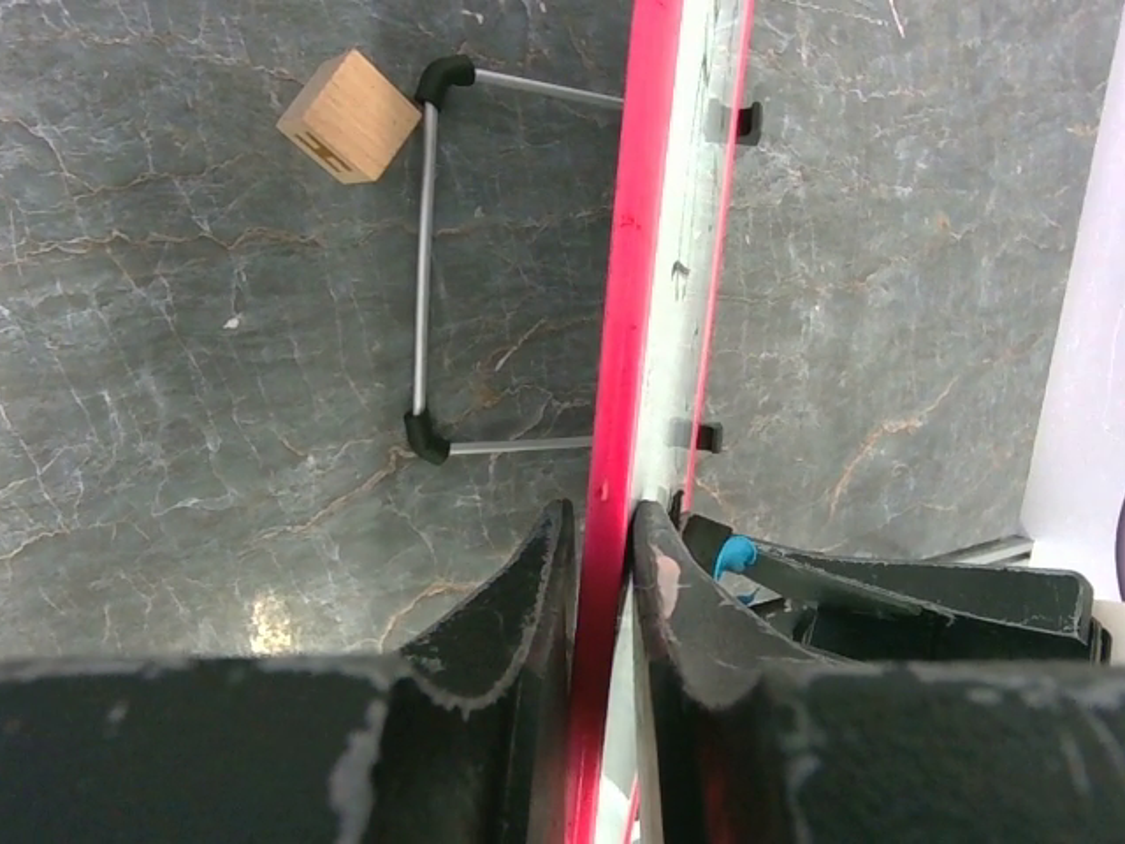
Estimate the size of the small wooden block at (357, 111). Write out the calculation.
Physical size ≈ 3.6 cm
Endpoints: (317, 160), (384, 79)
Apparent size = √((384 − 317)² + (160 − 79)²) = 105 px
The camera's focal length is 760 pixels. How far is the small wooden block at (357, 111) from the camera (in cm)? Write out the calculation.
Depth = focal length × physical size / apparent size = 760 × 3.6 / 105 = 26.1 cm
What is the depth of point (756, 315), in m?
0.439
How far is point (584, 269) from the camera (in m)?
0.354
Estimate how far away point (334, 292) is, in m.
0.283
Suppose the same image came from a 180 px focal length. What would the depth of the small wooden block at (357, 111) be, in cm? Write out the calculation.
Depth = focal length × physical size / apparent size = 180 × 3.6 / 105 = 6.2 cm
